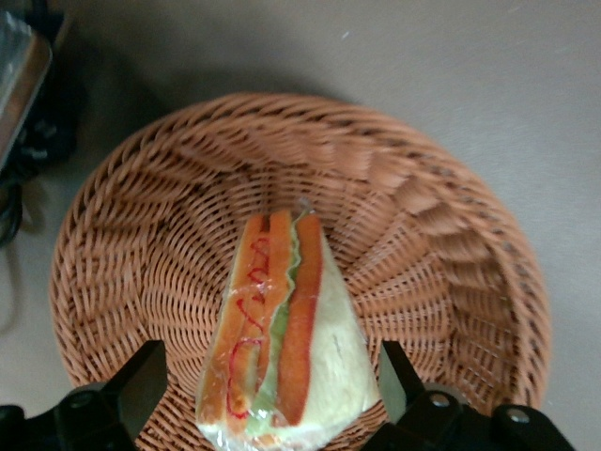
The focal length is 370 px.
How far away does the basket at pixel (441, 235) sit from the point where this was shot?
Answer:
~21 cm
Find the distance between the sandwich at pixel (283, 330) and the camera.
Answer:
~15 cm
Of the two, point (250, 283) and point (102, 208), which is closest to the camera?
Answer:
point (250, 283)
